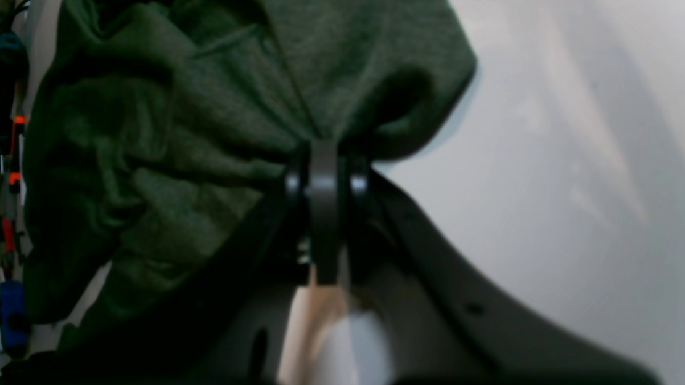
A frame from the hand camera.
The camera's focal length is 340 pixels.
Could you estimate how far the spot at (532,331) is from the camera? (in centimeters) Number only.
5.3
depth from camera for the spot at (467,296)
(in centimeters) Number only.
5.9
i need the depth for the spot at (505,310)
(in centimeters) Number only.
5.7
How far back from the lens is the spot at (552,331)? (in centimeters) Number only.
5.4
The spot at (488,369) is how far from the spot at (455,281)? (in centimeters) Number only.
1.8
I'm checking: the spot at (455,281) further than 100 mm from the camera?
no
